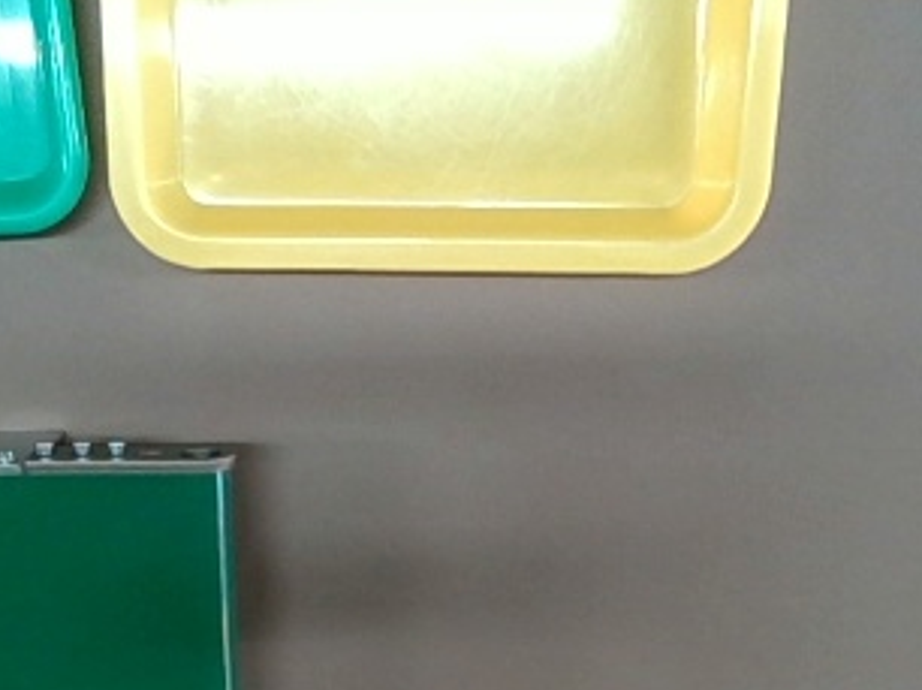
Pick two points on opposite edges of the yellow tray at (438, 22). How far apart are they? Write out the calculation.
Physical span ~ 26.4 cm
Opposite edges: (103, 24), (781, 24)
Span in the image = 781 - 103 = 678 px
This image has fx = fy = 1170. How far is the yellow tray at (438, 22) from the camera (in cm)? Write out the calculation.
Depth = focal length * physical span / span in the image = 1170 * 26.4 / 678 = 45.6 cm
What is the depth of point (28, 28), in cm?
47.9
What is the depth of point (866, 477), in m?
0.522
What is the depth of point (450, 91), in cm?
48.2
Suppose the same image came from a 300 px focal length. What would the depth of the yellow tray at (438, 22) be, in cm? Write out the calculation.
Depth = focal length * physical span / span in the image = 300 * 26.4 / 678 = 11.7 cm
